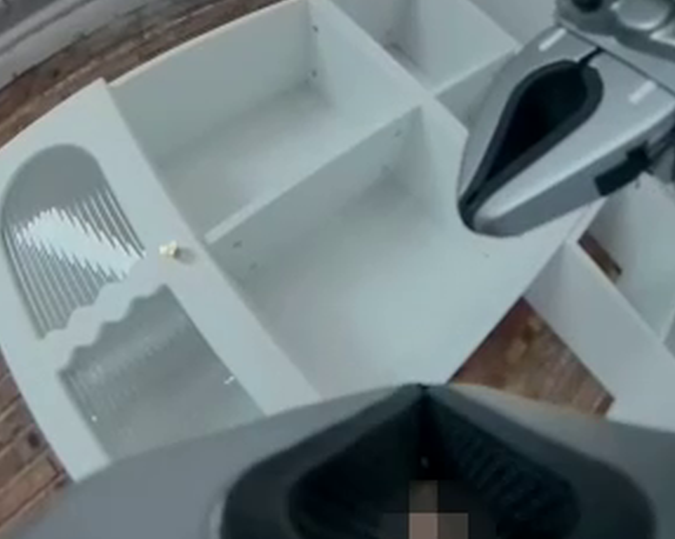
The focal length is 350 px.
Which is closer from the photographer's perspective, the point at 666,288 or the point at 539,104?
the point at 539,104

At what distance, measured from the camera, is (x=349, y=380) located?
2.174 ft

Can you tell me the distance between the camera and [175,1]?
0.930m

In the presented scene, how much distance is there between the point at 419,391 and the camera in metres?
0.110

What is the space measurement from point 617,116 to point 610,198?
2.424 feet

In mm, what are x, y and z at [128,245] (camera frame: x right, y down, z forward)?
(-268, -23, 439)

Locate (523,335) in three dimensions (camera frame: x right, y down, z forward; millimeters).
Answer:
(427, 166, 764)

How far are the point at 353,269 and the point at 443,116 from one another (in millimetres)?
339

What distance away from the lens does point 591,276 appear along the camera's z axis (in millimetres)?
492

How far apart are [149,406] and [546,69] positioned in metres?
0.494

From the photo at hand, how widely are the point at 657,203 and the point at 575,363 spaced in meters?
0.431

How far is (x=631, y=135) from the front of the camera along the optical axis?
0.101 m

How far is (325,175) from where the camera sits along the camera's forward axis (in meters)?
0.525

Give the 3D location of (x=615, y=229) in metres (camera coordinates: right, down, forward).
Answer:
(0.653, -0.077, 0.684)

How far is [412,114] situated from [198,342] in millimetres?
463

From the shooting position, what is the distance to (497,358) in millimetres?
749

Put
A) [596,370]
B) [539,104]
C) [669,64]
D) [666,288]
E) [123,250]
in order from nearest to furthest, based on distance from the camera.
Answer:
[669,64] → [539,104] → [123,250] → [666,288] → [596,370]

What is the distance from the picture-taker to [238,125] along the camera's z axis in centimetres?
75.7

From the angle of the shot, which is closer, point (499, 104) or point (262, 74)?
point (499, 104)

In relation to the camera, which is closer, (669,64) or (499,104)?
(669,64)

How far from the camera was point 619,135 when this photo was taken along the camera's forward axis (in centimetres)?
10.4

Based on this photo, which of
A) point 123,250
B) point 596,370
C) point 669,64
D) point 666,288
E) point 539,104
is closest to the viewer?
point 669,64

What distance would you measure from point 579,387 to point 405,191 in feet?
2.108
